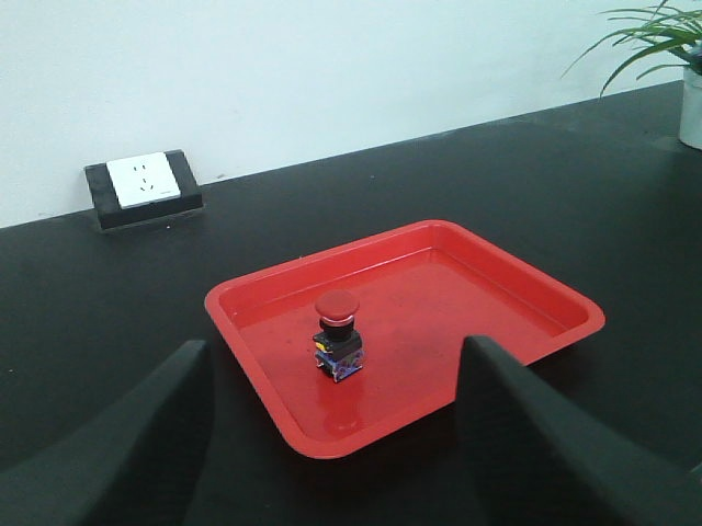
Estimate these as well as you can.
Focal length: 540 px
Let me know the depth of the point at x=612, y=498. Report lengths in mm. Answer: 64 mm
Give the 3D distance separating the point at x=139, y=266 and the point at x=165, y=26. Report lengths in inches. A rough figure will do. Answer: 14 in
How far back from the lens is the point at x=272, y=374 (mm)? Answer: 495 mm
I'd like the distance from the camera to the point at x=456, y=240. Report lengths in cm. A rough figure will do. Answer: 67 cm
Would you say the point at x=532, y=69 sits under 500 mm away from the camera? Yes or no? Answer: no
